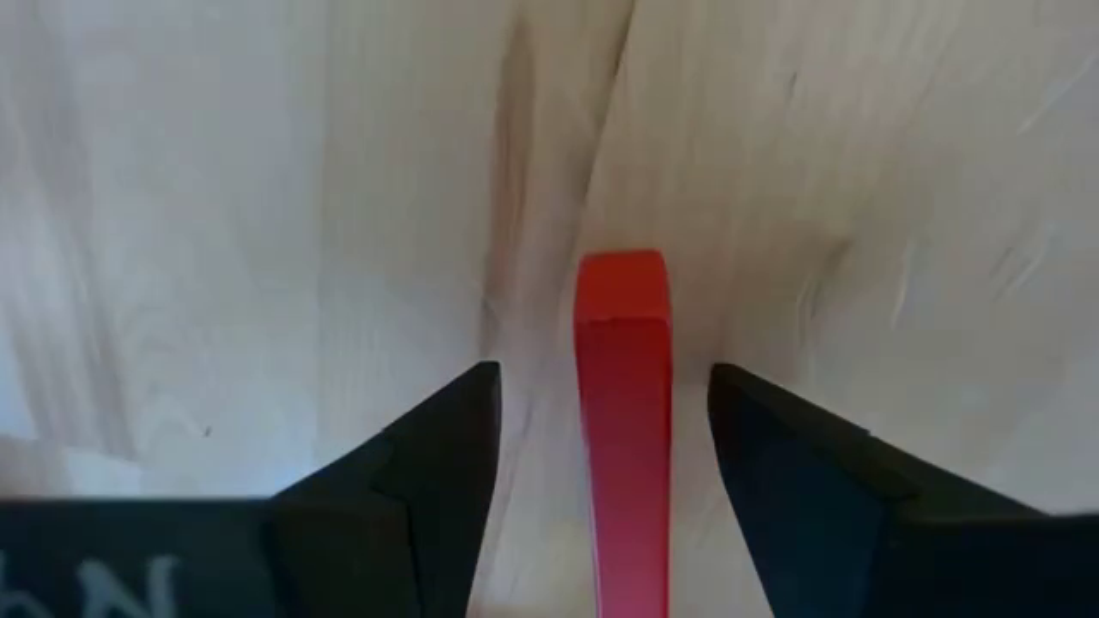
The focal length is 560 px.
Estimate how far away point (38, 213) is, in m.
0.113
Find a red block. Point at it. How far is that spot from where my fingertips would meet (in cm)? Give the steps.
Where the fingertips would meet: pixel (601, 399), depth ≈ 10.9 cm
Red block: pixel (622, 428), depth ≈ 9.3 cm
Forward = object depth - fingertip depth = 9.3 - 10.9 = -1.6 cm
Right of the fingertips ≈ 0.2 cm
Down from the fingertips ≈ 0.2 cm
Straight-line distance = √(forward² + right² + down²) = √((-1.6)² + 0.2² + 0.2²) = 1.6 cm
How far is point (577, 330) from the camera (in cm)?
8.6
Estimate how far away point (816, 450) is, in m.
0.071
